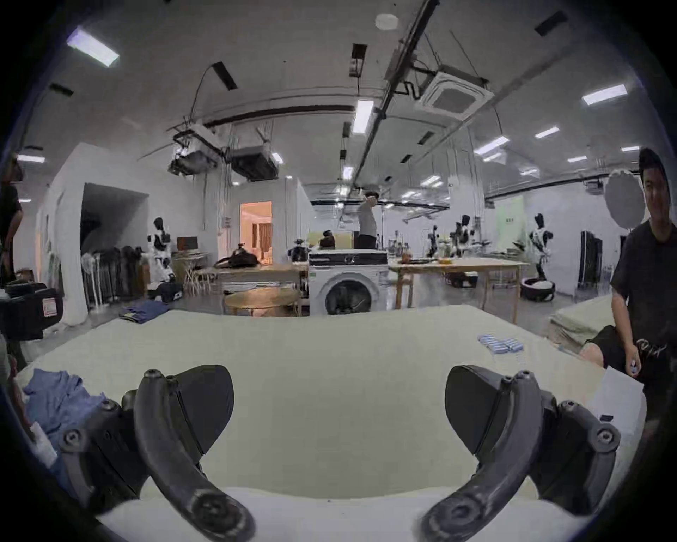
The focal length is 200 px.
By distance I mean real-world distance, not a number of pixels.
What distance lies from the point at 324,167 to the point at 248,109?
492.8 centimetres

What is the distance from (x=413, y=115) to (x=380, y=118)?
9.359ft

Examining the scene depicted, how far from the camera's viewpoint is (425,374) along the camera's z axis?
0.448 metres

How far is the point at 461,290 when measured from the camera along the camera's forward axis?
148.34 inches

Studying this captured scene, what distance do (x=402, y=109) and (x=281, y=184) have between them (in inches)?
181.24

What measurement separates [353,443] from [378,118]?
15.612ft

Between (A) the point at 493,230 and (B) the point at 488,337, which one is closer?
(B) the point at 488,337

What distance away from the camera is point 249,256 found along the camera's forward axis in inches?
61.99

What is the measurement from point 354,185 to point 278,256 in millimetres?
4876

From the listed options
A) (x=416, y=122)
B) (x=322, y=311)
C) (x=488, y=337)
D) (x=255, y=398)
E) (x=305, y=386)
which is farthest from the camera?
(x=416, y=122)

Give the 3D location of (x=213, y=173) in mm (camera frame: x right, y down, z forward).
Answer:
(-3928, -3075, 5007)

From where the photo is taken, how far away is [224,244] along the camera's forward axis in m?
5.687

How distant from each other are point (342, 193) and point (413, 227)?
3.432 metres

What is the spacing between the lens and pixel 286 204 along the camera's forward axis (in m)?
6.072

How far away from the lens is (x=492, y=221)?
537.2 cm

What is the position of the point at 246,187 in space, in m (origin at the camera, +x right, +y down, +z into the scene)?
(-3.067, -2.783, 5.891)

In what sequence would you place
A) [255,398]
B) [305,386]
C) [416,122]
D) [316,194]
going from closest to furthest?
[255,398], [305,386], [416,122], [316,194]

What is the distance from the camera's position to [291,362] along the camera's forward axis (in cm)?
53.0

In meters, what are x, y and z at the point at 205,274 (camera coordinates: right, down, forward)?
(-1.091, 0.029, 1.418)

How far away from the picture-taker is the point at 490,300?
9.301 ft

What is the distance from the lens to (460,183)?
5414 mm

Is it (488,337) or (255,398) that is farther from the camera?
(488,337)
